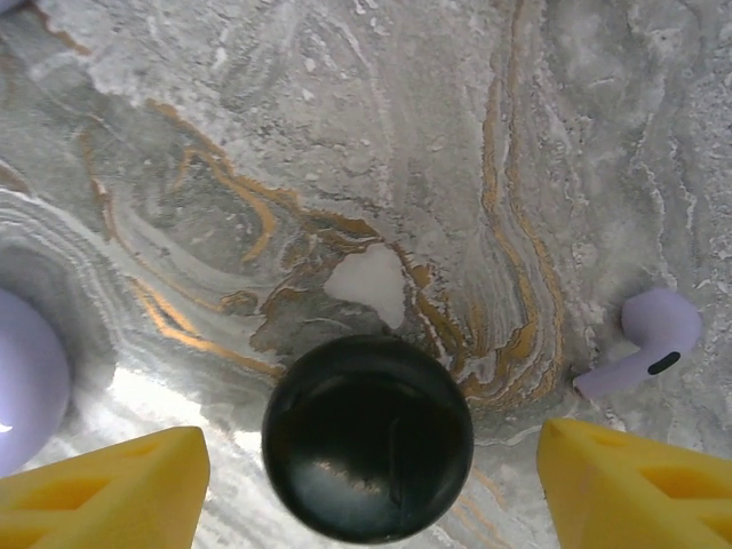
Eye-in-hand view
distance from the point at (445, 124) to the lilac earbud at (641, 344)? roughly 0.071 m
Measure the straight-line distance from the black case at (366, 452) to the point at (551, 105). roughly 0.090 m
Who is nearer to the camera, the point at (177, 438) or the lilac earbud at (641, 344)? the point at (177, 438)
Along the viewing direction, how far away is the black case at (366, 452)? roughly 0.095 m
